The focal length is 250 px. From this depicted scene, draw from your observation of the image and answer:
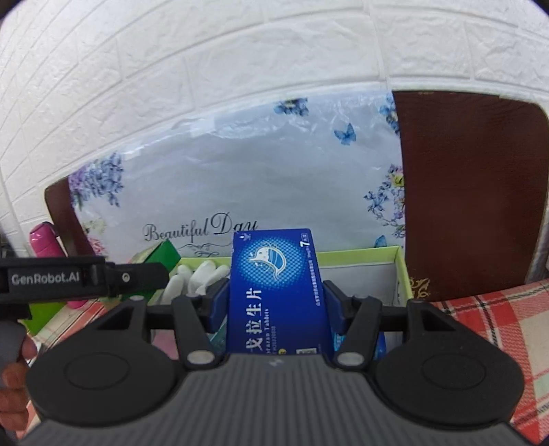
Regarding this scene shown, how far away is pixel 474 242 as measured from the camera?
223mm

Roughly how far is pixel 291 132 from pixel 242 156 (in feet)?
0.18

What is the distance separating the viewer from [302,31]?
0.643ft

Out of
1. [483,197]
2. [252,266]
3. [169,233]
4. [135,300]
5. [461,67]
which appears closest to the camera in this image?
[135,300]

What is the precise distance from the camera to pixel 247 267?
0.467 ft

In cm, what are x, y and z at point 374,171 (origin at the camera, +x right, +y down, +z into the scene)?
(9.3, -4.7, 22.3)

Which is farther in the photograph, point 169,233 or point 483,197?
point 169,233

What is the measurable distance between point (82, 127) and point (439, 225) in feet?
1.67

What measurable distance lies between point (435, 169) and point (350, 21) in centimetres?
16.6

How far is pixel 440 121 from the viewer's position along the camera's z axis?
0.19 m

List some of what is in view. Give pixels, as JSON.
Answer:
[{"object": "pink bottle", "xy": [46, 240]}]

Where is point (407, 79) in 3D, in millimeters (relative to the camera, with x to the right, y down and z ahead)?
(129, -139, 194)

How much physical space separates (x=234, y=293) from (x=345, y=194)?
0.15 metres

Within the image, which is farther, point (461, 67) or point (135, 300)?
point (461, 67)

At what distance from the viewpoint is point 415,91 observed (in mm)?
183

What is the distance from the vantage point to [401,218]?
236 mm

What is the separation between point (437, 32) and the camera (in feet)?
0.52

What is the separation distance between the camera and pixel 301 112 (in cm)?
21.5
